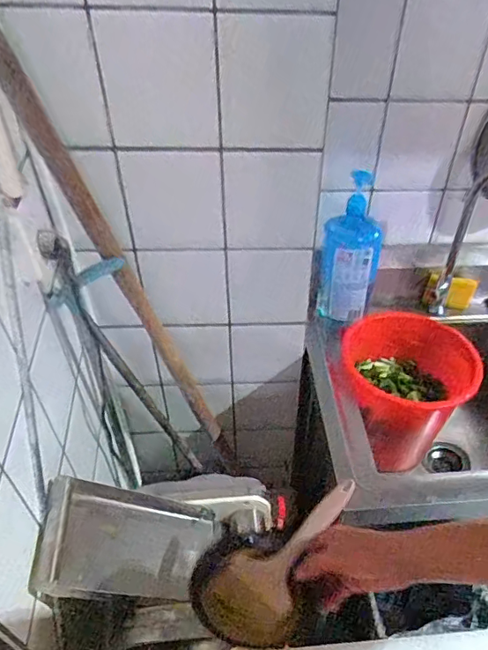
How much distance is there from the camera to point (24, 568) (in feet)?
1.827

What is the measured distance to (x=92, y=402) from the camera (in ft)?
3.075

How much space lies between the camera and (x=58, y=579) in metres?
0.564

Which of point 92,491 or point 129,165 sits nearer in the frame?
point 92,491

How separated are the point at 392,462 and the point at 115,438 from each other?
601 millimetres

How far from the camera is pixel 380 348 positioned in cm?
114.7

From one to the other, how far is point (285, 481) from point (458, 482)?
1.828 feet

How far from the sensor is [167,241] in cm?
91.2

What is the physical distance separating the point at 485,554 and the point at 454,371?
69.3 centimetres

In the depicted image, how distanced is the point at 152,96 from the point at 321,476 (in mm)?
860

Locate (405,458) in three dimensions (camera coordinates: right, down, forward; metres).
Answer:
(0.362, 0.299, 1.073)

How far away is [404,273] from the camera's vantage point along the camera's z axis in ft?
3.872

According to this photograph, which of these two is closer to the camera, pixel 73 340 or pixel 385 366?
pixel 73 340

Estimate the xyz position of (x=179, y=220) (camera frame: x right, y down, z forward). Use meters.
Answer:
(-0.099, -0.146, 0.894)

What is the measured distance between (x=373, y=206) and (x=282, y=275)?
1.014 feet

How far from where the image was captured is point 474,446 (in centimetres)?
133.9

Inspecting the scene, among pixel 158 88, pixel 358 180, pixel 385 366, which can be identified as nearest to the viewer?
pixel 158 88

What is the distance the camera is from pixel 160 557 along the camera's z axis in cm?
67.8

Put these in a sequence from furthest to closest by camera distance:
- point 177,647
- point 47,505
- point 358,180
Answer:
point 358,180 > point 47,505 > point 177,647

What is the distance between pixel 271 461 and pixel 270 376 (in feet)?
0.841

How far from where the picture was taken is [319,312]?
1.133m

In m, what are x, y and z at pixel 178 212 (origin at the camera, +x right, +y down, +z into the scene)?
(-0.099, -0.156, 0.887)

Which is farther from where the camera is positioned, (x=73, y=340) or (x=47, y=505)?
(x=73, y=340)
